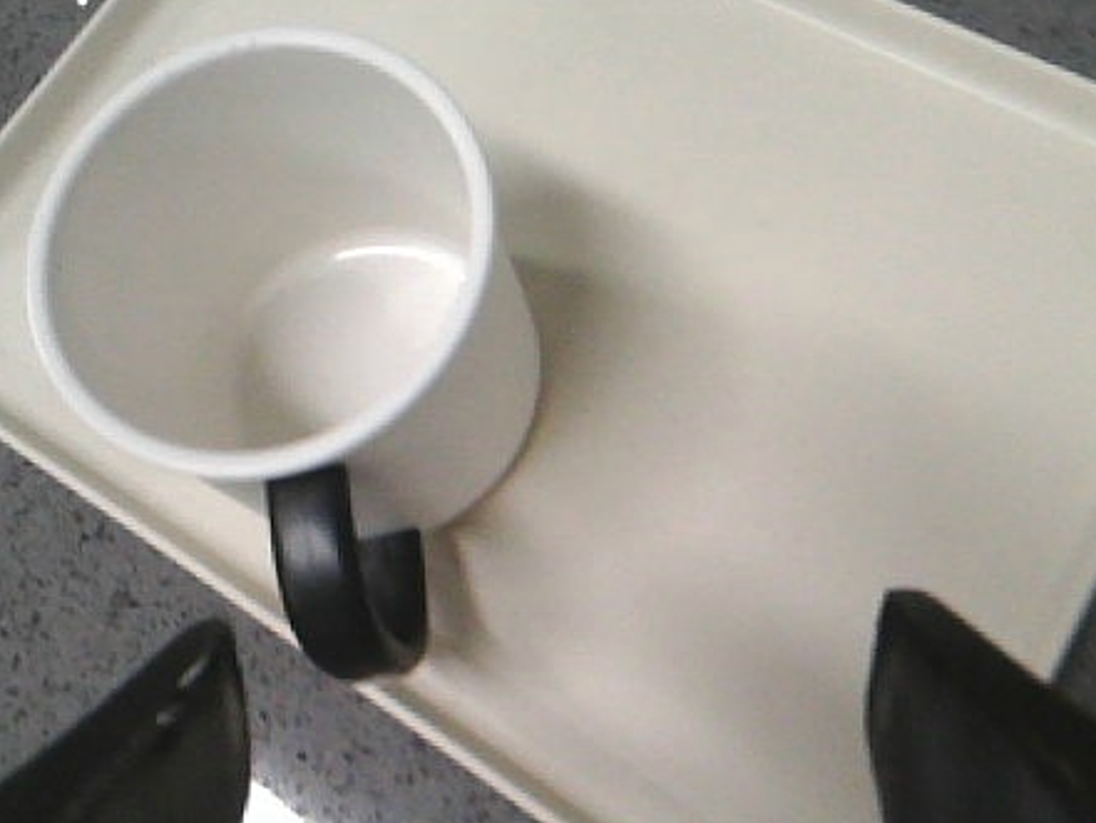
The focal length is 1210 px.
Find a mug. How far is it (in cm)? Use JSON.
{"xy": [274, 292], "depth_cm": 30.3}
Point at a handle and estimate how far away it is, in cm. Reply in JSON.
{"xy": [351, 590], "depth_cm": 22.4}
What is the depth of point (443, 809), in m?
0.28
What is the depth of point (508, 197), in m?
0.33
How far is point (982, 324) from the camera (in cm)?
29.6
